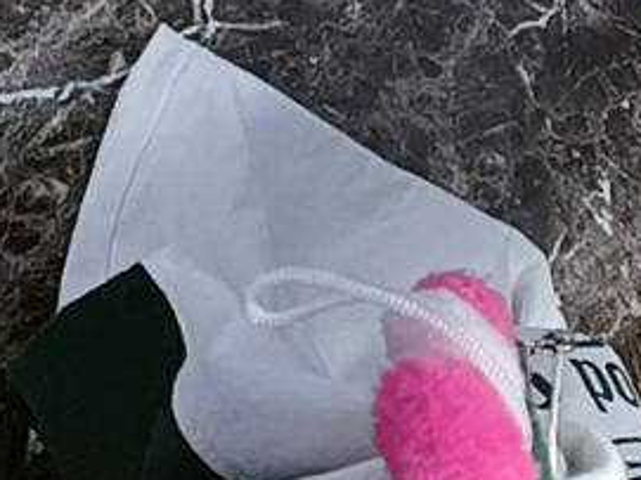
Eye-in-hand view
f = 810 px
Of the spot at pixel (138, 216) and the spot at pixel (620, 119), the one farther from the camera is the spot at pixel (620, 119).
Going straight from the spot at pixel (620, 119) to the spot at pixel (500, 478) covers 20.2 inches.
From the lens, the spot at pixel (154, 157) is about 13.6 inches away.
